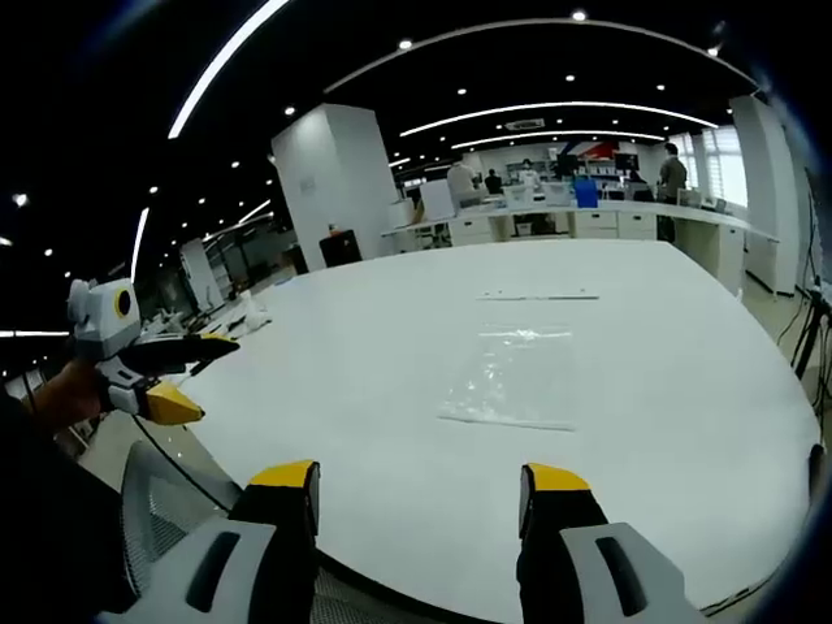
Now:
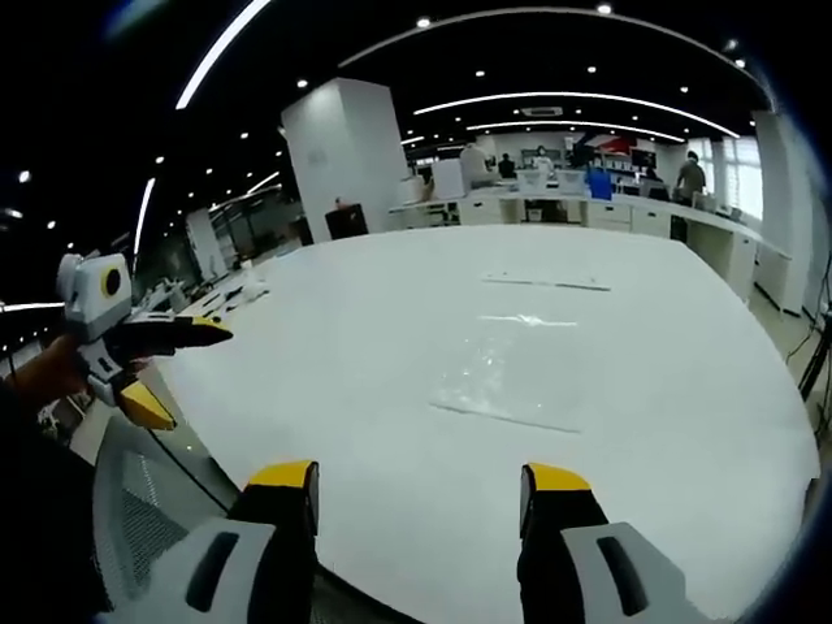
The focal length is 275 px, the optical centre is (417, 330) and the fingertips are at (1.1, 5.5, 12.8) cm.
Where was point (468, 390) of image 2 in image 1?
[473, 402]
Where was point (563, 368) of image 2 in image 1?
[560, 375]
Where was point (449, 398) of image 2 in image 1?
[455, 410]
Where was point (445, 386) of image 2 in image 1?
[449, 399]
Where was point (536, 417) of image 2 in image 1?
[537, 421]
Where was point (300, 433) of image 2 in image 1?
[309, 445]
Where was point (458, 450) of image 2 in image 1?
[466, 455]
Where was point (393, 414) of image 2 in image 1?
[402, 427]
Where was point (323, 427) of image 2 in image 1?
[330, 439]
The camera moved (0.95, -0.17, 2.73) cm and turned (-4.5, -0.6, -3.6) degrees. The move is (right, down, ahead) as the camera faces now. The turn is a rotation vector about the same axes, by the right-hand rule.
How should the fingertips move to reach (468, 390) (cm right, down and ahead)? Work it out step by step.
Same point in image 1: (473, 402)
Lens distortion: small
Without the rotation = (473, 402) rotated by (4.5, 0.6, 3.6) degrees = (471, 383)
Parallax in y = 383 - 390 = -7 px, too small to triangulate
Depth by eye ≈ 32.5 cm
Right of the camera ≈ 6.2 cm
Down from the camera ≈ 7.3 cm
Offset = (right, down, depth) - fingertips = (6.2, 7.3, 32.5) - (1.1, 5.5, 12.8) = (5.1, 1.8, 19.7) cm
Between the fingers? no
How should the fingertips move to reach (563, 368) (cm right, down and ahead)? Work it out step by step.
Same point in image 1: (560, 375)
Lens distortion: too large to triangulate
Depth by eye ≈ 31.7 cm
Right of the camera ≈ 18.9 cm
Down from the camera ≈ 4.9 cm
Offset = (right, down, depth) - fingertips = (18.9, 4.9, 31.7) - (1.1, 5.5, 12.8) = (17.8, -0.6, 18.9) cm
Between the fingers? no
